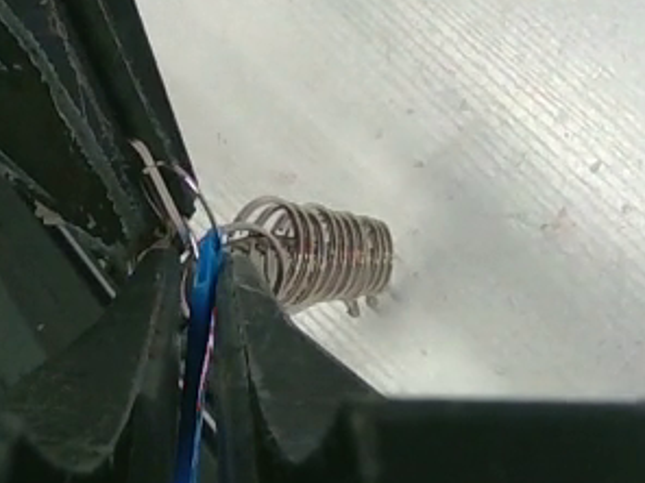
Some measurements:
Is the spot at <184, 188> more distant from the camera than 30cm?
No.

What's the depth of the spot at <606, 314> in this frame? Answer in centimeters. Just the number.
30.2

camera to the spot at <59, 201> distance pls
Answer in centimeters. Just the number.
14.8

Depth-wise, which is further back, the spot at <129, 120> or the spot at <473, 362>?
spot at <473, 362>

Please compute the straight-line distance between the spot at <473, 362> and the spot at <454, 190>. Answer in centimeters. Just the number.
6.1

